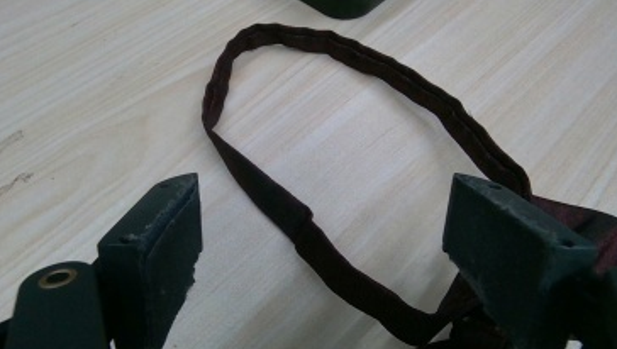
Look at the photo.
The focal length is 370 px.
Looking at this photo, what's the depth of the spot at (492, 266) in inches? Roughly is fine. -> 3 inches or so.
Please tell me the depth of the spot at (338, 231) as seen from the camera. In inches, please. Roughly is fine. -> Roughly 6 inches from the viewpoint.
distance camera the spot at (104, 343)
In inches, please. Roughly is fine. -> Close to 2 inches.
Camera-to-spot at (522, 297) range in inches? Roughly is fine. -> Maybe 3 inches.
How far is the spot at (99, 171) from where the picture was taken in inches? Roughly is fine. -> Close to 6 inches.
